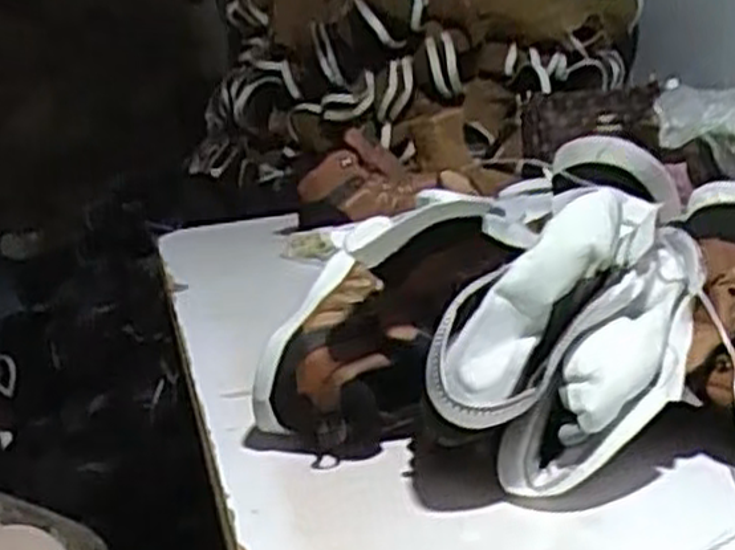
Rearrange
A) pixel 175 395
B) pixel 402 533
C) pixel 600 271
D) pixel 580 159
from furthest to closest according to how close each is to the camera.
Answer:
pixel 175 395 → pixel 580 159 → pixel 600 271 → pixel 402 533

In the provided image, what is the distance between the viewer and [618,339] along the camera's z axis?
0.767 metres

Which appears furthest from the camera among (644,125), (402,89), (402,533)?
(402,89)

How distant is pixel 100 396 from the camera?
250.2 cm

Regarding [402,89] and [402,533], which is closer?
[402,533]

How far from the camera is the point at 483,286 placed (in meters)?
0.769

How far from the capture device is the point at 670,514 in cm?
69.2

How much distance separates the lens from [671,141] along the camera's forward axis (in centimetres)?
141.4

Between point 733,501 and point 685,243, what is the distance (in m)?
0.278

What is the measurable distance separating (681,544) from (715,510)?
0.049 metres

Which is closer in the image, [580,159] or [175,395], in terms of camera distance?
[580,159]

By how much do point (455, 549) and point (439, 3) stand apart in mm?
1749

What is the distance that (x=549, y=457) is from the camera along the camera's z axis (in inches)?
29.66

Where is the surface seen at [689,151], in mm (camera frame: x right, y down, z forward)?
(469, -180, 1437)

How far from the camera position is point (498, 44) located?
2.282m

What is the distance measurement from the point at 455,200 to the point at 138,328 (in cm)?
175.4

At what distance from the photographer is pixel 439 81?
7.153ft

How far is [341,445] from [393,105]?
1.438 meters

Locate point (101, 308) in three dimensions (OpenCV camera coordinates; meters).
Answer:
(-0.711, 0.089, 2.645)

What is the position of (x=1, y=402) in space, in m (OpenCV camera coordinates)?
(-0.958, 0.334, 2.584)

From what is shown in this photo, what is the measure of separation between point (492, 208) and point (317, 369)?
0.212 metres

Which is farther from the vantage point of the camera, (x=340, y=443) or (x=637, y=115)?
(x=637, y=115)

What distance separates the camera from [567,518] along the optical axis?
0.706 metres
